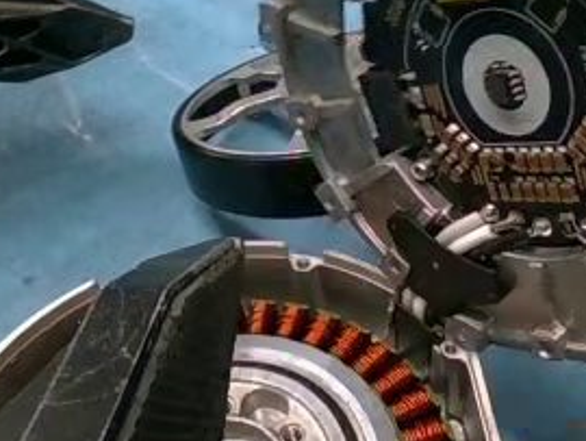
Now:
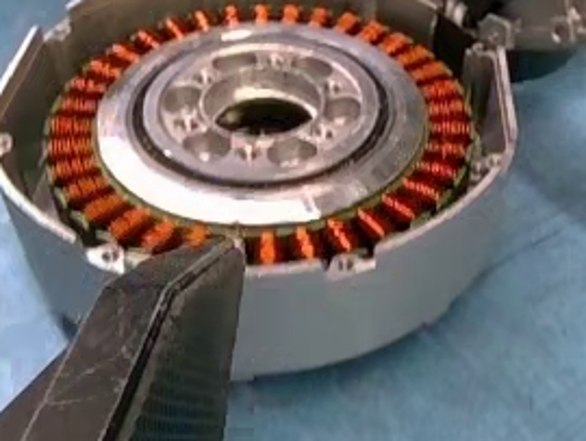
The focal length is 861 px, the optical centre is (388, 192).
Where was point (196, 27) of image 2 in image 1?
hidden
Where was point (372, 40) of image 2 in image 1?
[323, 341]
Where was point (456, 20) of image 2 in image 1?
[416, 313]
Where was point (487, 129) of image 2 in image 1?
out of view
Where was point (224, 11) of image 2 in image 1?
hidden
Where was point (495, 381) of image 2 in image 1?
out of view
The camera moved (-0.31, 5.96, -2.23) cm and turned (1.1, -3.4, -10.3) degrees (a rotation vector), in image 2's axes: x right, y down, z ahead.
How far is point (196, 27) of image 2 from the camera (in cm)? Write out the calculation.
In image 1: hidden, so can't triangulate
Depth ≈ 17.6 cm
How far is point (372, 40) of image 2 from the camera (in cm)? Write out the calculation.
In image 1: (323, 341)
Lens distortion: small
With the camera's turn undone = (323, 341) rotated by (-1.1, 3.4, 10.3) degrees = (347, 348)
Parallax in y = 348 - 40 = 308 px
Pixels from centre = 348 - 192 = 156 px
Depth = (focal length × move down - pixels from centre × move ahead) / parallax = (861 × 5.96 - 156 × (-2.23)) / 308 = (5131.56 - (-347.88)) / 308 = 5479.44 / 308 = 17.8 cm
